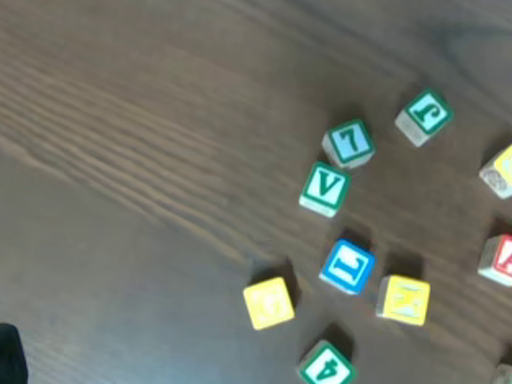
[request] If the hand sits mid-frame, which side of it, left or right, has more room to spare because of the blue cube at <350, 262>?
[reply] left
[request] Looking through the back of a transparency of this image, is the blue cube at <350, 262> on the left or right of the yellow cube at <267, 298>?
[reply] left
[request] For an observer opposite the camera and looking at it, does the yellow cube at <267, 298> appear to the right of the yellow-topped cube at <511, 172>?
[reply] yes
